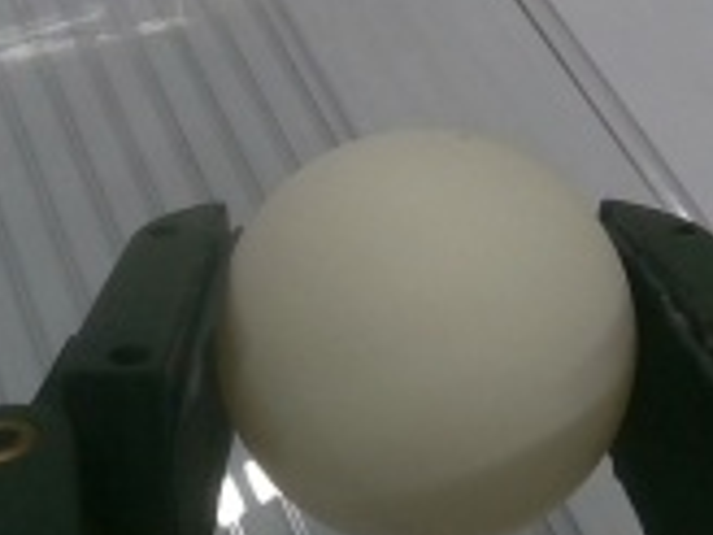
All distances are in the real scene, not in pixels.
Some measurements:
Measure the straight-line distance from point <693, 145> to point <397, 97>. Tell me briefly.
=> I get 70 mm.
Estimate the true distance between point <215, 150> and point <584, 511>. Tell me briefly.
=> About 103 mm.
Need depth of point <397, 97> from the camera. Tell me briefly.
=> Maybe 214 mm.
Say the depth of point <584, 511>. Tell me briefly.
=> Somewhere near 176 mm.
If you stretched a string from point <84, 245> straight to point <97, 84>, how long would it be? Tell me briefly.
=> I get 40 mm.
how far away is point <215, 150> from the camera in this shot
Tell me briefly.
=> Roughly 201 mm from the viewpoint.
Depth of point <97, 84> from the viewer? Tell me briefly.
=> I'd say 204 mm.
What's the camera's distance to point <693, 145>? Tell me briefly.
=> That's 220 mm.
